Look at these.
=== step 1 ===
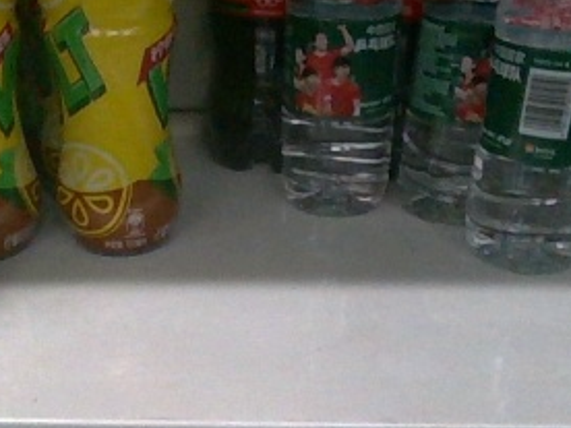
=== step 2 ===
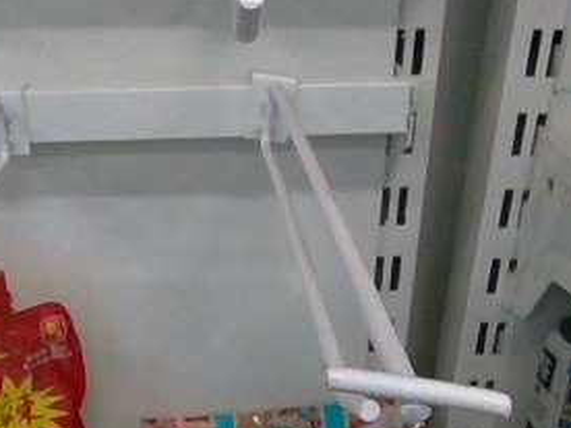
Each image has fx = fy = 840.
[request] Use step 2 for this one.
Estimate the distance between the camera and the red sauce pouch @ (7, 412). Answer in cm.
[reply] 50.9
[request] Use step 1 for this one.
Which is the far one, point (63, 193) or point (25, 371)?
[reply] point (63, 193)
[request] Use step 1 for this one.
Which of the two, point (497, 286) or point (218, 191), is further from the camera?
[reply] point (218, 191)
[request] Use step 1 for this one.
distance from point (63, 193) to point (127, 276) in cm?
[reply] 5.6
